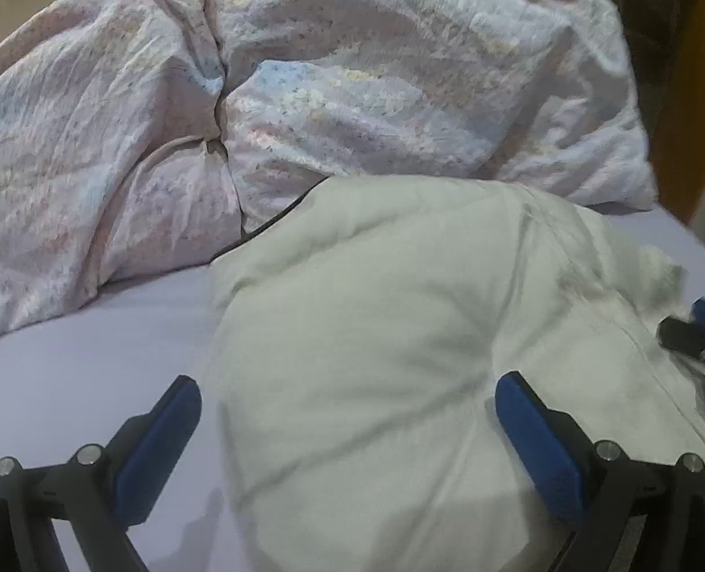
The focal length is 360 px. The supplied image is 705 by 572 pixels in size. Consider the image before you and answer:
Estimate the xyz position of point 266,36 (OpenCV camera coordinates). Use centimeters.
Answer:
(-7.6, -22.2, 25.3)

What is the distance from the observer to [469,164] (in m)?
0.314

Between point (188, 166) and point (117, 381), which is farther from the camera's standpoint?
point (188, 166)

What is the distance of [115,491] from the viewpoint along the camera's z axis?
5.9 cm

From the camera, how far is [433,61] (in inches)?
10.51

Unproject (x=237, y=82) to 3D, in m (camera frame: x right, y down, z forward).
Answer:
(-0.107, -0.190, 0.281)

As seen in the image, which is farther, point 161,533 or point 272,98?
point 272,98

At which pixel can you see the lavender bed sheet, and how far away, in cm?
(62, 365), 20.5 cm

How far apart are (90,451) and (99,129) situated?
29.2 centimetres

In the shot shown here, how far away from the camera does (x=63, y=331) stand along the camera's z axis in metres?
0.241

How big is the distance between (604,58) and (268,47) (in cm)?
41.0

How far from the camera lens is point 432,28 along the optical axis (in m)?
0.248

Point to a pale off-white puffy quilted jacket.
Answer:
[381,354]

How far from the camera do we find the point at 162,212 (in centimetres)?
27.0

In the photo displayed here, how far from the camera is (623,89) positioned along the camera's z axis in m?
0.338

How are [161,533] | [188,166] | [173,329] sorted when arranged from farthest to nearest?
[188,166] > [173,329] > [161,533]

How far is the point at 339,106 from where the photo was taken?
0.273 m

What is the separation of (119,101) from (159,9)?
0.328 feet

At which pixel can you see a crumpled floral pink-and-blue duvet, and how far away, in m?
[236, 94], 0.278 m

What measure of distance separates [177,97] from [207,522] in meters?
0.316
